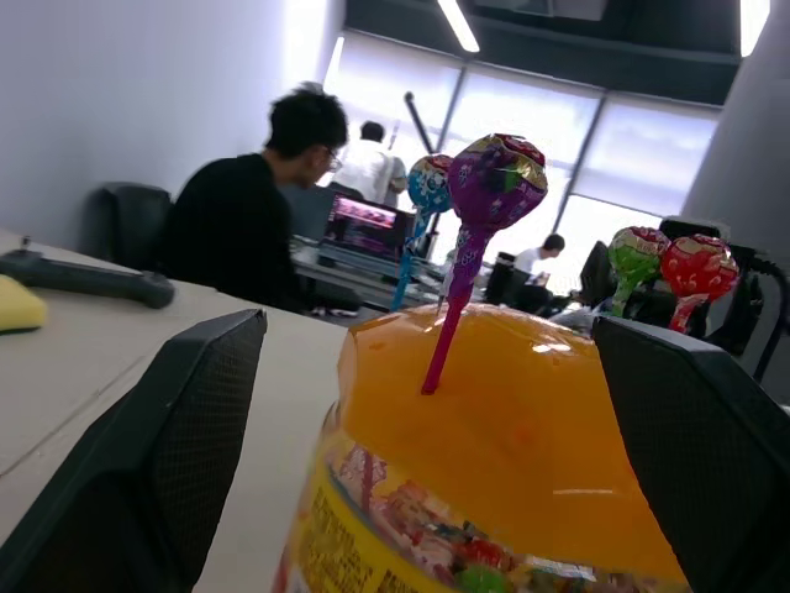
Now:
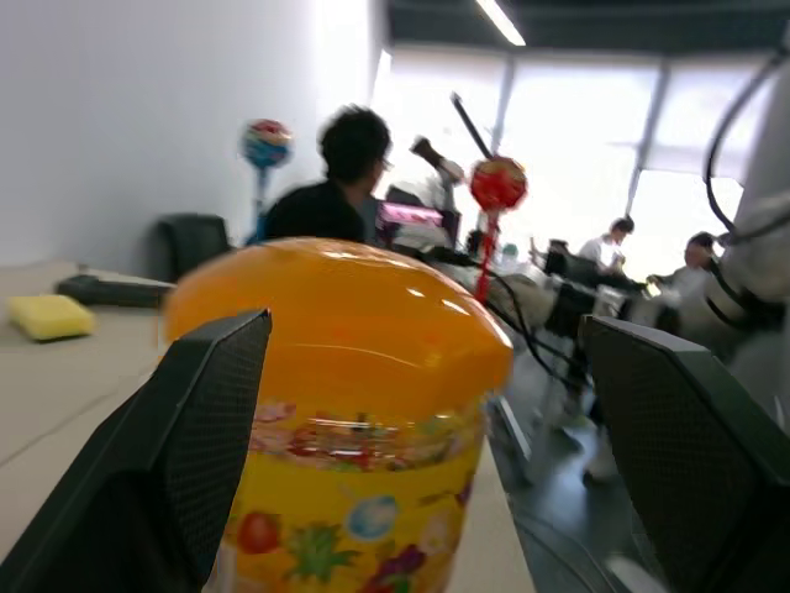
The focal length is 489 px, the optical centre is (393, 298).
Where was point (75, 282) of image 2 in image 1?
[17, 259]
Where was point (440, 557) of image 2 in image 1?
out of view
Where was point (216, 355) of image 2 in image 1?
on the gripper
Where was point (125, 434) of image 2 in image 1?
on the gripper
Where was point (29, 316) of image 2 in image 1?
out of view
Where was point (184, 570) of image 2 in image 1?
on the gripper
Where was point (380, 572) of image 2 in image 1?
out of view
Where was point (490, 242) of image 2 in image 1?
moved
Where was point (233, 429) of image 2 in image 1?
on the gripper
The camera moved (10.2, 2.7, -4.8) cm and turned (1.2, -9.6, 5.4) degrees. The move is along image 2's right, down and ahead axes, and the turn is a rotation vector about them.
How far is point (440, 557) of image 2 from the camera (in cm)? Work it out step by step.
In image 1: out of view, so can't triangulate
Depth by eye ≈ 18.7 cm
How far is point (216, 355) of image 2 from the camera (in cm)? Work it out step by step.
In image 1: it moves with the camera, so can't triangulate
Depth by eye ≈ 7.4 cm
